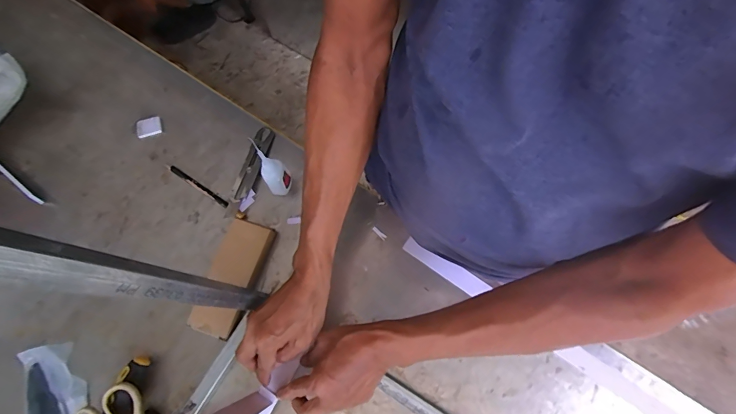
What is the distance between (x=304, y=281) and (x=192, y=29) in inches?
64.73

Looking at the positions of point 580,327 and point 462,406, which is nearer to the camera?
point 580,327

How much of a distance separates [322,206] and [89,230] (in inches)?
16.56

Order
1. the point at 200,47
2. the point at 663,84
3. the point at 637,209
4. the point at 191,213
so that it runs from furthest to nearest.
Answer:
the point at 200,47
the point at 191,213
the point at 637,209
the point at 663,84

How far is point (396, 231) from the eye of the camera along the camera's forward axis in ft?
1.78

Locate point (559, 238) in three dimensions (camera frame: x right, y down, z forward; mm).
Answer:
(157, 26, 306)

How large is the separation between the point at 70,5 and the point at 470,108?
0.77 meters

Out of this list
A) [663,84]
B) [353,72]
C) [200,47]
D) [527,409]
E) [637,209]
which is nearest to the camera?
[663,84]

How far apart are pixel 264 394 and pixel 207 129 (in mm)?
408

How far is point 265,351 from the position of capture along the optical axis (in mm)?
412

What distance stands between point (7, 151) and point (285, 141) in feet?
1.43

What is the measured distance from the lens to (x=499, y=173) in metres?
0.29

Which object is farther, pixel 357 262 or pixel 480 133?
pixel 357 262

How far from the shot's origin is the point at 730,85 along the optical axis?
0.16m

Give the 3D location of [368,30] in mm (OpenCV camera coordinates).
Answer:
(0, -154, 325)

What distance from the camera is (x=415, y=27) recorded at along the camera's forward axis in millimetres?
297

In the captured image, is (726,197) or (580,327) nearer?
(726,197)

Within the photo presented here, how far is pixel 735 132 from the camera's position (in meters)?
0.17

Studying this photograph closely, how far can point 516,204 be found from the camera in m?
0.29

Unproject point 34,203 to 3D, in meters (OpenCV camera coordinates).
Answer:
(-0.506, -0.006, 0.567)

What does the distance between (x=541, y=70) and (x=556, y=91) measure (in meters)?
0.02

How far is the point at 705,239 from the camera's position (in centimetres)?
23.3

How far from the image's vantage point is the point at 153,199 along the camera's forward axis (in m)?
0.57
